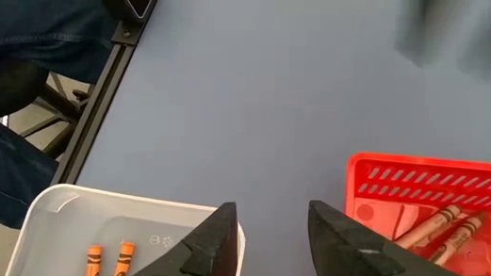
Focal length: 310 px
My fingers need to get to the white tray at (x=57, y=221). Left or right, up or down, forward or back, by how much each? To get to the white tray at (x=57, y=221): 12.6 centimetres to the left, 4.2 centimetres down and 6.9 centimetres forward.
